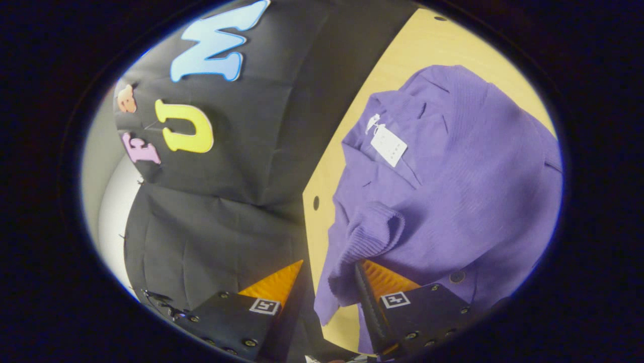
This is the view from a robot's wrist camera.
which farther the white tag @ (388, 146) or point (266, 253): point (266, 253)
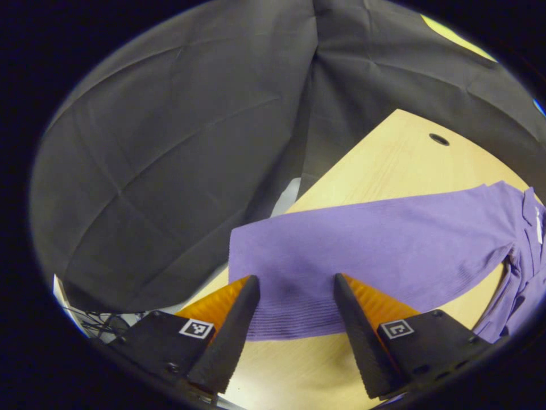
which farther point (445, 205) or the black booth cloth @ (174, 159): the black booth cloth @ (174, 159)
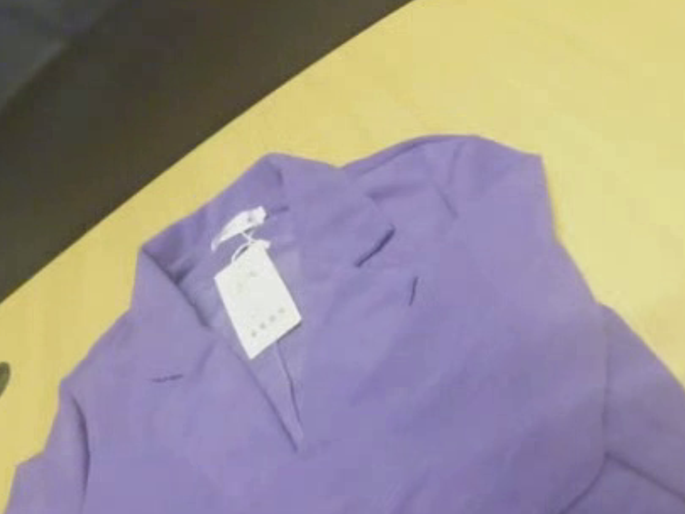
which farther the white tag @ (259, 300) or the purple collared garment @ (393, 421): the white tag
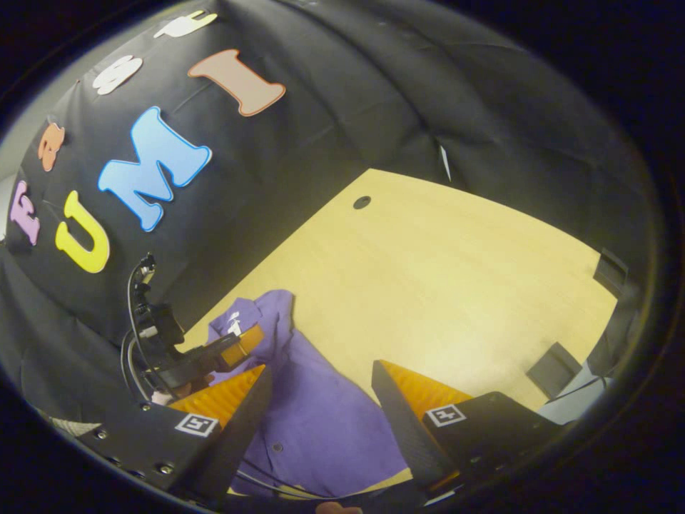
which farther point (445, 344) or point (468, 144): point (468, 144)
